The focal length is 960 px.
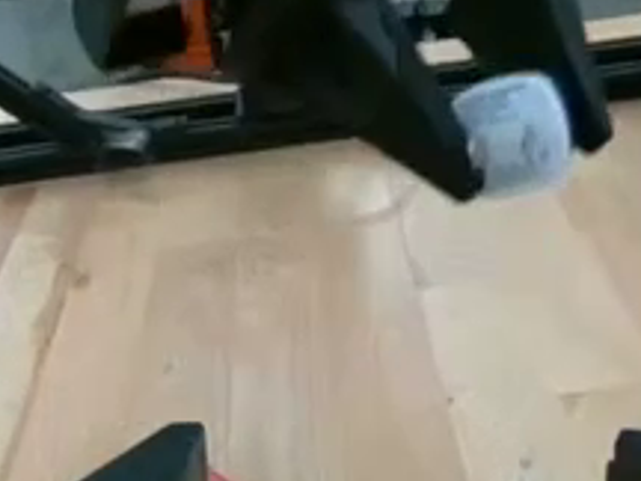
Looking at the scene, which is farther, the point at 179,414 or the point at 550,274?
the point at 550,274

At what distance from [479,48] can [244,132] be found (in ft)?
1.26

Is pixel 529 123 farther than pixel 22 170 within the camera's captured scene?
No

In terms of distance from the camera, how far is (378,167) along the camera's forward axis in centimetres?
62.9

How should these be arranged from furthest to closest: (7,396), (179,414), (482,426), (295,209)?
(295,209) > (7,396) > (179,414) > (482,426)

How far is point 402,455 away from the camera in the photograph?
0.38 m

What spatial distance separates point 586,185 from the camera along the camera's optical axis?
22.50 inches

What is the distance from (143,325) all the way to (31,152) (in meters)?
0.24

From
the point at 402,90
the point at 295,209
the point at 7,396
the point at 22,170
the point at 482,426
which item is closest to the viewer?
the point at 402,90

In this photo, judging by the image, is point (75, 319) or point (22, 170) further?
point (22, 170)

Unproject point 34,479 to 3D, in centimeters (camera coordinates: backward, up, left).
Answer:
(-39.7, -10.0, 12.0)

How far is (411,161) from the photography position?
25.4cm

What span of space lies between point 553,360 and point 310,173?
0.830 ft

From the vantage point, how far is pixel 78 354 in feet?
1.56

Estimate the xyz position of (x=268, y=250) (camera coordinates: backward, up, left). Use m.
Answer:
(-0.548, -0.006, 0.030)

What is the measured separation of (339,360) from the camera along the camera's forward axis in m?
0.45

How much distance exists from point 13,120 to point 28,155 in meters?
0.06

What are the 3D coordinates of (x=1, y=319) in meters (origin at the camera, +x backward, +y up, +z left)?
(-0.517, -0.043, 0.173)

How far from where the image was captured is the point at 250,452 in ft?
1.30

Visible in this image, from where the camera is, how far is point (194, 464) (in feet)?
0.31

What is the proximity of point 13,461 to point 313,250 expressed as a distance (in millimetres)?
205

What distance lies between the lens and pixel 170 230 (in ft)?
1.93

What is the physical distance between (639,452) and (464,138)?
0.16 metres
